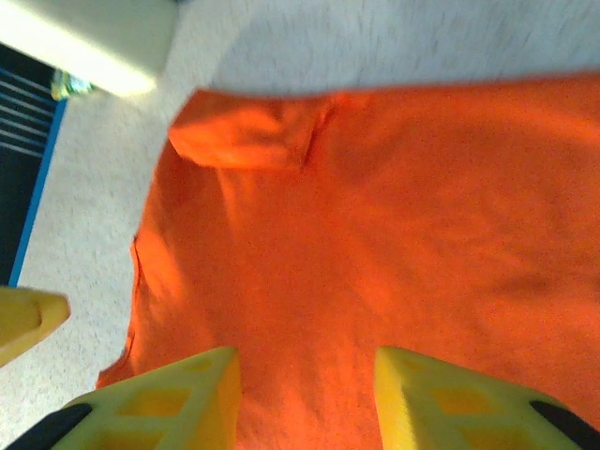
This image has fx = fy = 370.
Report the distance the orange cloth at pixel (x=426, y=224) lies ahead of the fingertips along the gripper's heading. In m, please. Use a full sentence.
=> The axial distance from the jaws to the orange cloth at pixel (x=426, y=224) is 0.131m.
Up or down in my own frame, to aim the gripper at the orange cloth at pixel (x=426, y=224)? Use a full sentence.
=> For pointing at the orange cloth at pixel (x=426, y=224), the required vertical shift in gripper coordinates is down.
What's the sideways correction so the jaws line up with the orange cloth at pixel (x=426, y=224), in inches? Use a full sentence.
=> To be in line with the orange cloth at pixel (x=426, y=224), the fingertips should slide 2.9in to the right.
